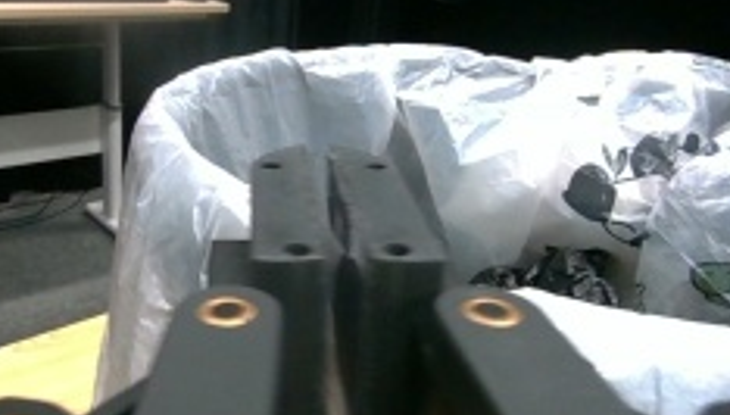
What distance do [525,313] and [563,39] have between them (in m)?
1.35

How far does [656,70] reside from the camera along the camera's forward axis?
0.29m

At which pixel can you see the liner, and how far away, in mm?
[460, 129], 276 mm

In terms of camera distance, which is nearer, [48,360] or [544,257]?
[544,257]

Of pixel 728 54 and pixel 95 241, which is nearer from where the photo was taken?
pixel 728 54

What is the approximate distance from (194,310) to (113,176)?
1999 mm

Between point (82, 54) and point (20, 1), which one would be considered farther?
point (82, 54)

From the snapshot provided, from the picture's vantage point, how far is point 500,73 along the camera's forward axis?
0.29 m

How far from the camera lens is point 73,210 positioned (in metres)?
2.06

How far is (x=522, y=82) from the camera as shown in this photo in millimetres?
293

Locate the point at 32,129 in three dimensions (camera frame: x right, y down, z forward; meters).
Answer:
(-0.920, -0.214, 1.749)

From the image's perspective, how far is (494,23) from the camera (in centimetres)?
143.6

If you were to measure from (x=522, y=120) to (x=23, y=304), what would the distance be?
5.233ft

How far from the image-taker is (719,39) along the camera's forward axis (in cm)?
116.1

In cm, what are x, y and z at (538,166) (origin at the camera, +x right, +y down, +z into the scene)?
(6.4, -1.6, 27.2)

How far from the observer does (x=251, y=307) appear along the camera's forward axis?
0.07m

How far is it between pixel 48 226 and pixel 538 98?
1.94 metres

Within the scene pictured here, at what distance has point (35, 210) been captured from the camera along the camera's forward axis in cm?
201.4
